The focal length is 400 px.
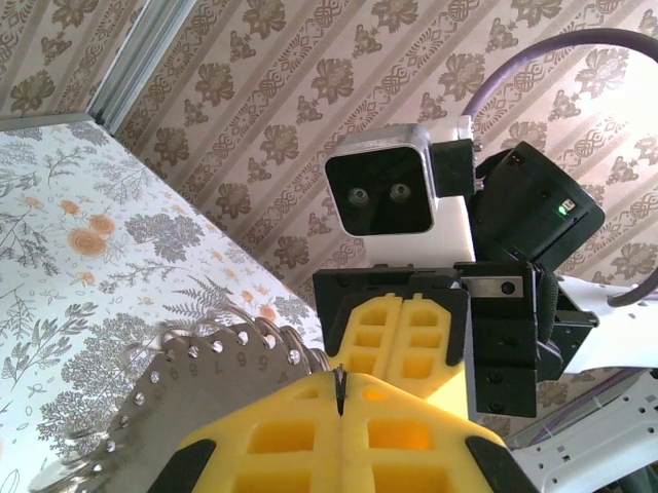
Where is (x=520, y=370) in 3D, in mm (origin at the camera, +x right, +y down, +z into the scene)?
(82, 54, 173)

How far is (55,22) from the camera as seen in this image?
47.7 centimetres

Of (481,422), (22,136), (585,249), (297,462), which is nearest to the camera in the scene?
(297,462)

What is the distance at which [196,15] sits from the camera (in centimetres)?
61.6

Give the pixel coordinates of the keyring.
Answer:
(195, 395)

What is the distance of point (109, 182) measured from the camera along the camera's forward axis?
0.550 m

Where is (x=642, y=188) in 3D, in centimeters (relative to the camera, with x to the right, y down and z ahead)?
(48.7, -9.2, 62.3)

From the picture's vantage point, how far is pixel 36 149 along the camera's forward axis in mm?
497

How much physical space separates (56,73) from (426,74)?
523 mm

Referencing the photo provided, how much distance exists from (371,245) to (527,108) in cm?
53.4

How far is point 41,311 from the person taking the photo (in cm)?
36.3

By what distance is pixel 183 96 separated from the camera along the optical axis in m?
0.666

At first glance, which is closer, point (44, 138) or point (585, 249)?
point (44, 138)

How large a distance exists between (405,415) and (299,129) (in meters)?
0.633

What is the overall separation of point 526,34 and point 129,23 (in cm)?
58.0

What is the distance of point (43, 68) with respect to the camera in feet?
1.691

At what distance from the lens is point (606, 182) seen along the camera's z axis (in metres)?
0.627

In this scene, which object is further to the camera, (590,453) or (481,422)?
(481,422)
